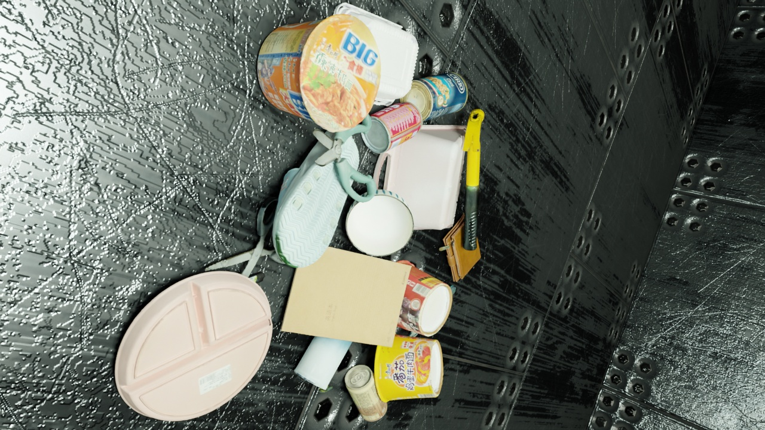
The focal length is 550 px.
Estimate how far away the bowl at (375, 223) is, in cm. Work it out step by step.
Opposite edges: (344, 223), (413, 223)
Physical size across the view ≈ 12.0 cm
Size in the image = 413 - 344 = 69 px
Depth = focal length · physical size / size in the image = 550 · 12.0 / 69 = 95.7 cm
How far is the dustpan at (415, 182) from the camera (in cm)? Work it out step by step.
Opposite edges: (423, 125), (423, 229)
Physical size across the view ≈ 20.8 cm
Size in the image = 229 - 125 = 104 px
Depth = focal length · physical size / size in the image = 550 · 20.8 / 104 = 110.0 cm
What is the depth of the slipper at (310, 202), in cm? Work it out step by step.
Opposite edges: (348, 137), (303, 267)
Physical size across the view ≈ 20.9 cm
Size in the image = √((348 - 303)² + (267 - 137)²) = 138 px
Depth = focal length · physical size / size in the image = 550 · 20.9 / 138 = 83.3 cm
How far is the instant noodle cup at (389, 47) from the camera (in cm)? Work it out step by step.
Opposite edges: (345, 2), (390, 104)
Physical size across the view ≈ 17.8 cm
Size in the image = √((390 - 345)² + (104 - 2)²) = 111 px
Depth = focal length · physical size / size in the image = 550 · 17.8 / 111 = 88.2 cm
